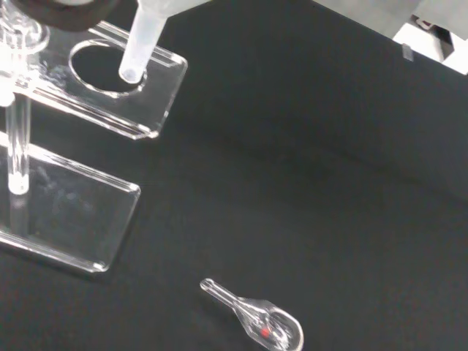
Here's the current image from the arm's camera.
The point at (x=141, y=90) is 18.4 centimeters above the work surface.
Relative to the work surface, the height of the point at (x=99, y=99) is 18.3 centimeters.
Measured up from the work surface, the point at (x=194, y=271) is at 0.0 centimeters.
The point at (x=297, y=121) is 0.0 centimeters above the work surface.
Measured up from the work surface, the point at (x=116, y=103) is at 18.4 centimeters.
